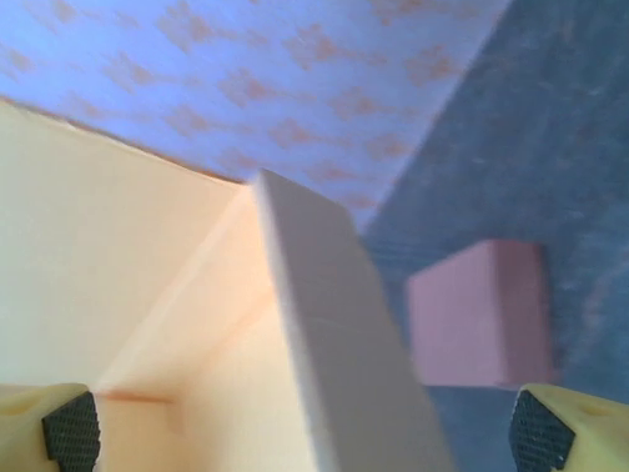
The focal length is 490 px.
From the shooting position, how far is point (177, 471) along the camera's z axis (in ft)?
0.736

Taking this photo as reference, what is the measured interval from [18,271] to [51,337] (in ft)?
0.134

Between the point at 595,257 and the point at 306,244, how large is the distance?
9.66 inches

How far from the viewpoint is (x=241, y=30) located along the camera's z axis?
46.1cm

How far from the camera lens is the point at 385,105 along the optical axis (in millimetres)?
556

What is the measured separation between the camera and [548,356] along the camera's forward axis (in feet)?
1.120

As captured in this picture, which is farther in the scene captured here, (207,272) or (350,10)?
(350,10)

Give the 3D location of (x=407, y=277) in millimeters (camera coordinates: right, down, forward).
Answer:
(115, 51, 609)

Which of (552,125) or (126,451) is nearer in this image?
(126,451)

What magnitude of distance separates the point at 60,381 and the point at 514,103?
38.5cm

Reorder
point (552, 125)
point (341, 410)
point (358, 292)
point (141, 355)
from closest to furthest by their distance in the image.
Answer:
point (341, 410) < point (358, 292) < point (141, 355) < point (552, 125)

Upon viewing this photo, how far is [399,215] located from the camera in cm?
65.0

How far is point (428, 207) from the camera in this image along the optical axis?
56.5cm

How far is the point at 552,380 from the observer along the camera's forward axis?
0.339 m

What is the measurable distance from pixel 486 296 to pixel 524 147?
0.418 feet

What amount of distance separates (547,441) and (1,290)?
6.62 inches

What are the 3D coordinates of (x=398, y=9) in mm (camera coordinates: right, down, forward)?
(77, -207, 440)

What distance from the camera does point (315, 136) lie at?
1.994ft

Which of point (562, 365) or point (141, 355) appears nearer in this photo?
point (141, 355)

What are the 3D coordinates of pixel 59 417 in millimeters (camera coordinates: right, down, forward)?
(-42, 30, 80)

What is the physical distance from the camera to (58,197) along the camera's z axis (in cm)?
14.0

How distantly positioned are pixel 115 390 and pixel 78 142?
0.144m

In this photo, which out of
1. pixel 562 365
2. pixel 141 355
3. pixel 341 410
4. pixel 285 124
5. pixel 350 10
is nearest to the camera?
pixel 341 410
